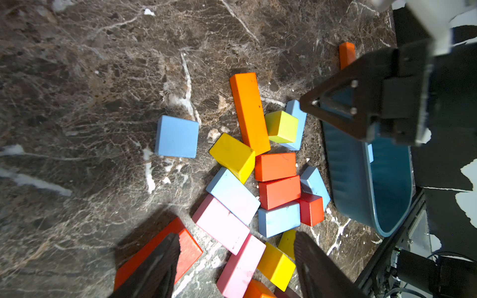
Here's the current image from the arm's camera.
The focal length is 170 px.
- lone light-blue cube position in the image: <177, 136>
